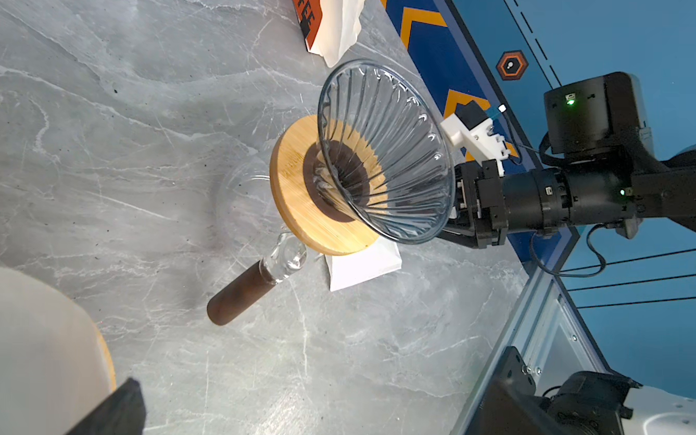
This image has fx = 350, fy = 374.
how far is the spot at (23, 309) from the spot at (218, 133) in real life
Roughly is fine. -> 26 centimeters.
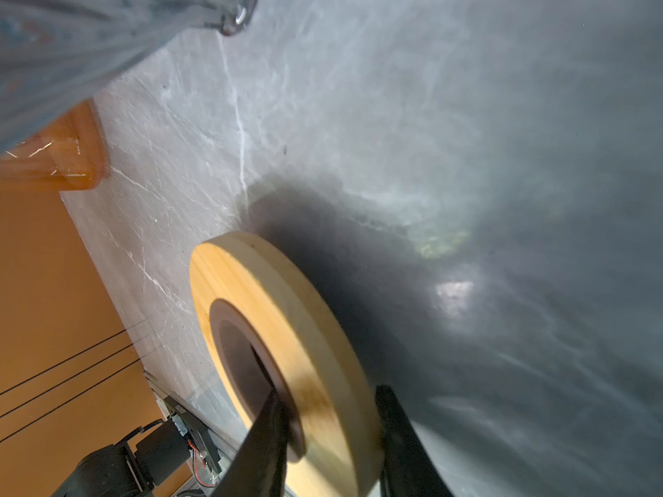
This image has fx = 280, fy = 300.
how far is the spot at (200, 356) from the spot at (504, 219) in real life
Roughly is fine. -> 27 centimeters.
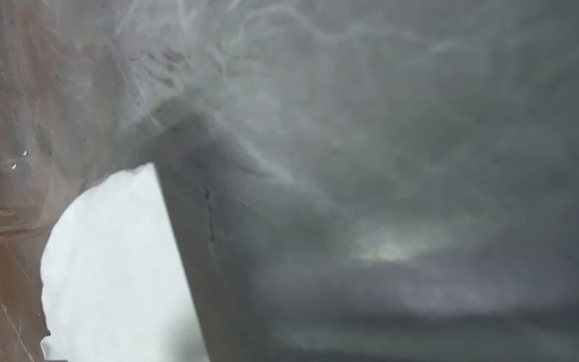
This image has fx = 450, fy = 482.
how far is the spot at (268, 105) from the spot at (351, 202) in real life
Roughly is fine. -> 2 centimeters.
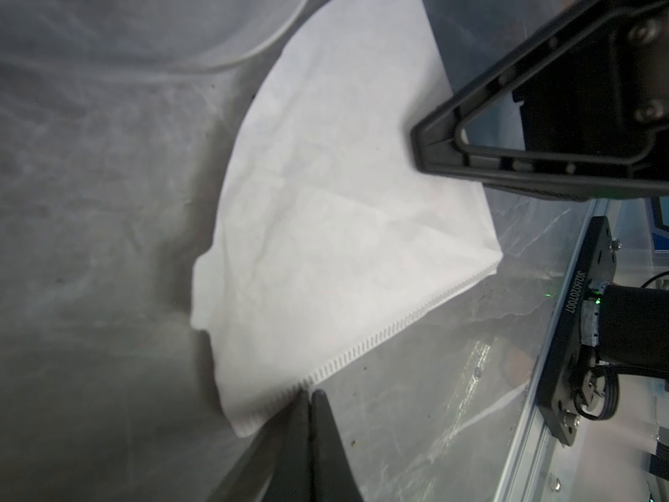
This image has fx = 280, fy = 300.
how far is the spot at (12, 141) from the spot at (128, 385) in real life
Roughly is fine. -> 6 centimeters.
